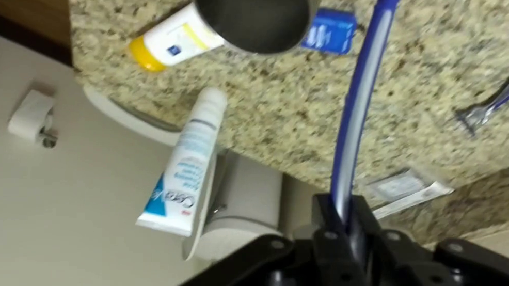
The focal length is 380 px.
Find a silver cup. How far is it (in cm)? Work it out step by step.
Pixel: (260, 18)
Endpoints: (205, 21), (311, 21)
Size in the image = 311 - 205 = 106 px
Physical size: about 7.4 cm
Distance = focal length * physical size / size in the image = 380 * 7.4 / 106 = 26.5 cm
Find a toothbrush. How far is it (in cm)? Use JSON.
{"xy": [475, 116], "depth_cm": 42.3}
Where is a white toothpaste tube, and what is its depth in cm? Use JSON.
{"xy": [168, 215], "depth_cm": 40.8}
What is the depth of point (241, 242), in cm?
124.0
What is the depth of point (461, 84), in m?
0.387
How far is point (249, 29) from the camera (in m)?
0.271
